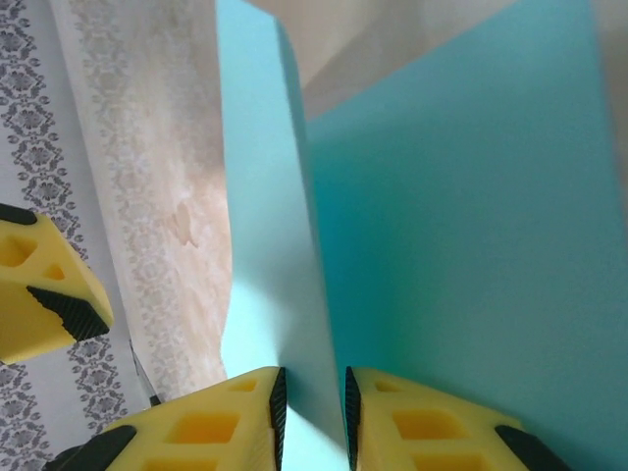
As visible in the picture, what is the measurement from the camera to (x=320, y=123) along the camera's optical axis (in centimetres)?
10.0

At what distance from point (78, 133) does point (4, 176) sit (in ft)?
0.43

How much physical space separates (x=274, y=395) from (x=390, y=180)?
0.05m

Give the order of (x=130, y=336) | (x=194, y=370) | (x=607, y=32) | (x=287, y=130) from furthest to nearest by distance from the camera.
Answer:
1. (x=130, y=336)
2. (x=194, y=370)
3. (x=287, y=130)
4. (x=607, y=32)

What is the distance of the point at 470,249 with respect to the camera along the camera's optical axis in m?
0.07

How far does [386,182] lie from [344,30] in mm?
35

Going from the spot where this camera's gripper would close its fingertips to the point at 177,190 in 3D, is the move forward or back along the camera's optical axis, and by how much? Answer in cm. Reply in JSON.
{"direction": "forward", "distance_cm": 13.5}

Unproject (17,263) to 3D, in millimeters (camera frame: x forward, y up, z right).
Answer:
(111, -7, -87)

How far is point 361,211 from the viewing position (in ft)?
0.31

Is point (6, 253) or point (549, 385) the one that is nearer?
point (549, 385)

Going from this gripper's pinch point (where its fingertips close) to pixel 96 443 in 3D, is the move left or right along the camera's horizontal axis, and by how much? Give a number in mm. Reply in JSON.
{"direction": "left", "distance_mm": 35}

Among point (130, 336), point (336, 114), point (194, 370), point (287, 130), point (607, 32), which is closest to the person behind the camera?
point (607, 32)

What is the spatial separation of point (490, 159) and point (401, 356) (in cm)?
5.1

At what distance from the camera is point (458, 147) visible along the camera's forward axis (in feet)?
0.22

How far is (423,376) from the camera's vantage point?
0.09 metres

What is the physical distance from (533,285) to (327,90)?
64 mm

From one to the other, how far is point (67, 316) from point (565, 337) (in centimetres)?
12.2

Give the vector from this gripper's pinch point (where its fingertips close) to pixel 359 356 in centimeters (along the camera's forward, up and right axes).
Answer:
(1.3, 0.3, 1.2)

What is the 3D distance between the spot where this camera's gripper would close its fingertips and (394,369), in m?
0.02

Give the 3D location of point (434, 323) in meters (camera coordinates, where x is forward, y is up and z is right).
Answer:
(0.082, -0.018, 0.026)

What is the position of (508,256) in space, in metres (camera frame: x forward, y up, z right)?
(0.065, -0.003, 0.033)

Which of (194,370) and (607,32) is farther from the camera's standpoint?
(194,370)

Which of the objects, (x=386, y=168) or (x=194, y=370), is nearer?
(x=386, y=168)

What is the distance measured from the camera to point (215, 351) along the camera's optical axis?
0.24 m

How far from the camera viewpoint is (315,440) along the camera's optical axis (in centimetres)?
9.2

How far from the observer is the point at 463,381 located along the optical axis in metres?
0.08

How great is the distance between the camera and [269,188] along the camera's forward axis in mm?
78
